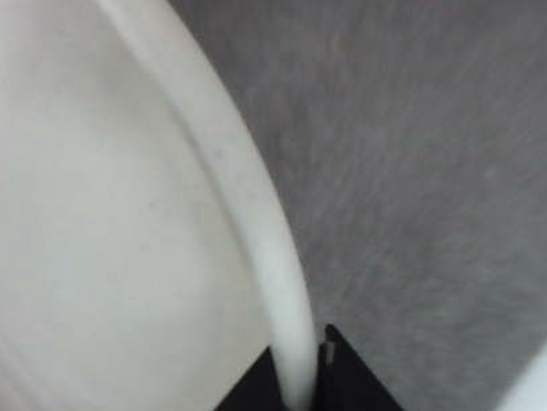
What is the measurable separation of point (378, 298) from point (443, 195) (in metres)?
0.048

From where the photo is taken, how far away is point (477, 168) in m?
0.232

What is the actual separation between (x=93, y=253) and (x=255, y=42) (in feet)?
0.402

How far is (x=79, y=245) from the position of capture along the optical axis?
0.504 feet

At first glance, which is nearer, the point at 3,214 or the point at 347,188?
the point at 3,214

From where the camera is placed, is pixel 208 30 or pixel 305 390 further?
pixel 208 30

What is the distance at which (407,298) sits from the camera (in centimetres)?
24.0

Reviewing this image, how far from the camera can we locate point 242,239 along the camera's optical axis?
3.53 inches

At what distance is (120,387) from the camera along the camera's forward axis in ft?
0.561

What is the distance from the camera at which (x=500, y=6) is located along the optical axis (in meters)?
0.226

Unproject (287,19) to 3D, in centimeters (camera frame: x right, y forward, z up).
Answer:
(0.5, 23.9, 7.2)

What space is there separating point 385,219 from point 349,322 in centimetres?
4.4

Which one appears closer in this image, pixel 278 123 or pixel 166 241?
pixel 166 241

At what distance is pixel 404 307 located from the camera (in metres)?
0.241

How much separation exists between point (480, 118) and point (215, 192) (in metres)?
0.172

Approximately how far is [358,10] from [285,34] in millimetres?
30

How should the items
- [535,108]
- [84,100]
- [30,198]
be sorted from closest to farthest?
[84,100] → [30,198] → [535,108]

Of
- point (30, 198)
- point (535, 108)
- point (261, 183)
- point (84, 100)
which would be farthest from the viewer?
point (535, 108)

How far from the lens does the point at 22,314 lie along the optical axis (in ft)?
0.607

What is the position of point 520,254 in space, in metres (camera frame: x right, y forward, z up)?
(0.095, 0.231, -0.019)

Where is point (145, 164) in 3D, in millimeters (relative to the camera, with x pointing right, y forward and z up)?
(-27, 130, 9)

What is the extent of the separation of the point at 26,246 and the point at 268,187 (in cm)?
10.2

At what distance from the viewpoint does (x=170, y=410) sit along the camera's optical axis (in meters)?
0.161
